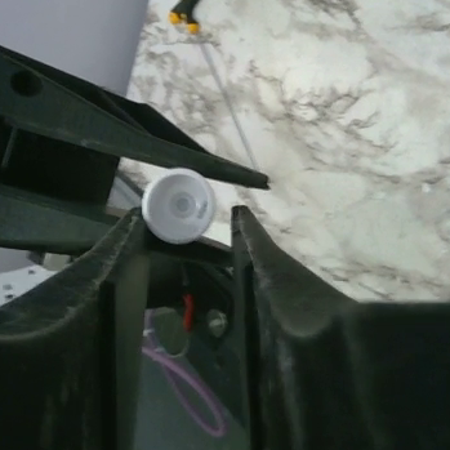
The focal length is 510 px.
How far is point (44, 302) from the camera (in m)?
0.079
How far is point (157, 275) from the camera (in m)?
0.581
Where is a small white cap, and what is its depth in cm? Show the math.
Position in the image: (178, 205)
Edge pixels: (153, 233), (205, 180)
Size in the image = √((205 − 153)² + (233 − 180)²) = 74 px
Real size ≈ 2.0 cm
Depth = focal length × real size / size in the image = 510 × 2.0 / 74 = 13.8 cm
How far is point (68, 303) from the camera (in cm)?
7.9
